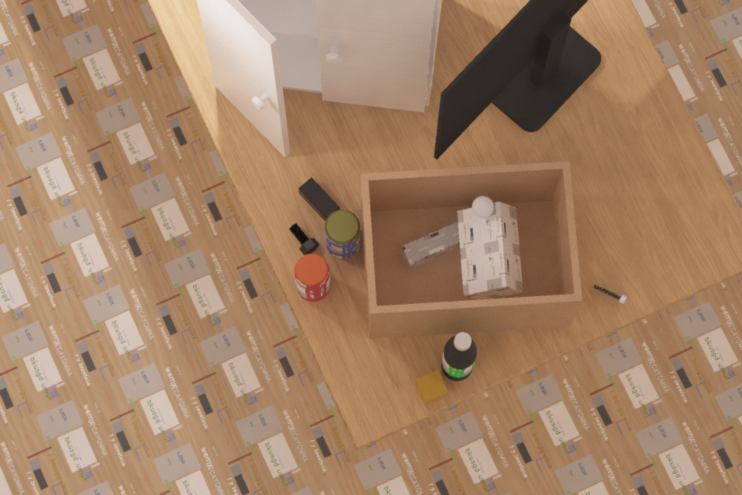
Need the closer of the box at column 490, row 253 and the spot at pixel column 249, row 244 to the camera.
The box at column 490, row 253

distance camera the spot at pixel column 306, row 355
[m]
4.63 m

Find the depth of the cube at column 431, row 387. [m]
3.79 m

